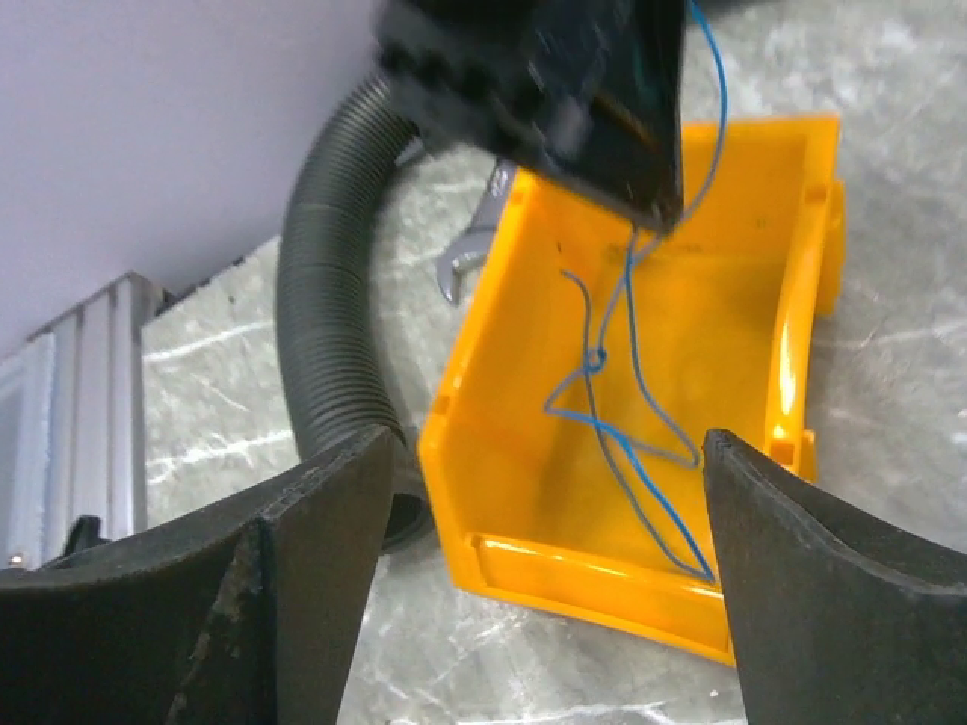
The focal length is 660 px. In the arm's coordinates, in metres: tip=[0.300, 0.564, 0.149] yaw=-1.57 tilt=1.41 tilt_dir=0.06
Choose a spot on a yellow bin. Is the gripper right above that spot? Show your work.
Yellow bin: pixel (552, 550)
Spot straight below the gripper: (671, 564)
Gap right in the image ≈ -0.031 m
Gap up in the image ≈ -0.003 m
Image right, in the arm's axes = (cos(yaw), sin(yaw)) = (cos(-1.57), sin(-1.57)) = (0.001, -1.000)
Image up, in the arm's axes = (-sin(yaw), cos(yaw)) = (1.000, 0.001)
Move = gap right × image right + gap up × image up = -0.031 × (0.001, -1.000) + (-0.003) × (1.000, 0.001) = (-0.003, 0.031) m
New position = tip + move = (0.300, 0.564) + (-0.003, 0.031) = (0.297, 0.595) m
Distance to move = √((-0.003)² + 0.031²) = 0.031 m
Lined up (within 0.02 m)? 0.031 ≥ 0.02, so no
